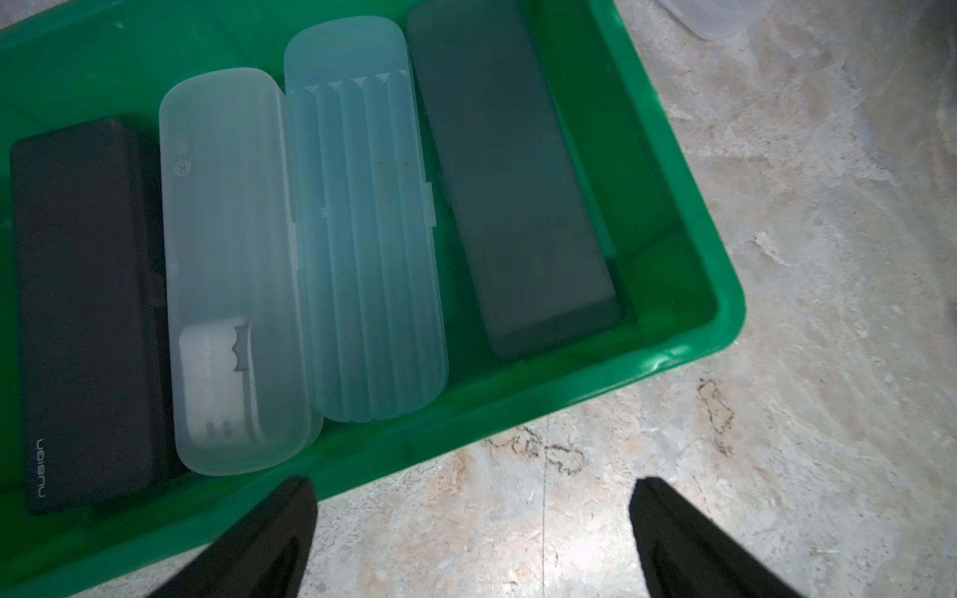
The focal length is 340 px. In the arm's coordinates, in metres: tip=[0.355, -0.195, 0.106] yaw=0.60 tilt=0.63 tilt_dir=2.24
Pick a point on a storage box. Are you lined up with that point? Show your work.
Storage box: pixel (673, 357)
Going straight down, the gripper lands at: (479, 452)
Gap right in the picture ≈ 0.076 m
Gap up in the picture ≈ 0.035 m
Picture right, in the arm's axes = (cos(yaw), sin(yaw)) = (cos(0.60), sin(0.60)) = (0.825, 0.565)
Picture up, in the arm's axes = (-sin(yaw), cos(yaw)) = (-0.565, 0.825)
Move = gap right × picture right + gap up × picture up = 0.076 × (0.825, 0.565) + 0.035 × (-0.565, 0.825) = (0.043, 0.072) m
Goal = tip + move = (0.355, -0.195) + (0.043, 0.072) = (0.398, -0.123) m
Length of the move = √(0.043² + 0.072²) = 0.084 m
Lined up (within 0.02 m)? 0.084 ≥ 0.02, so no
